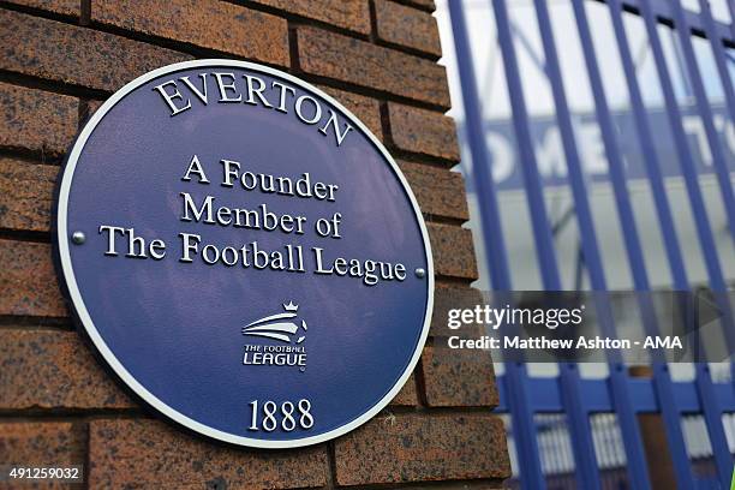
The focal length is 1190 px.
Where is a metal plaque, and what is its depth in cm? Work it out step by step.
Location: (245, 255)
Edge pixels: (112, 96), (378, 410)
Span in pixels = √((378 − 112)² + (410 − 96)²) = 412 px
True span ≈ 37.8 cm
Distance from the camera = focal length × true span ÷ span in pixels = 1190 × 37.8 ÷ 412 = 109.2 cm
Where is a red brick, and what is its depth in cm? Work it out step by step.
Location: (422, 449)
Edge pixels: (335, 455), (505, 443)
Span in pixels = √((505 − 335)² + (455 − 443)²) = 170 px
True span ≈ 16.1 cm
Distance from the camera = focal length × true span ÷ span in pixels = 1190 × 16.1 ÷ 170 = 112.7 cm
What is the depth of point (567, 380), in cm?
150.4
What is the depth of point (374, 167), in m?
1.210
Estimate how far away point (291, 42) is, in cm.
121.2
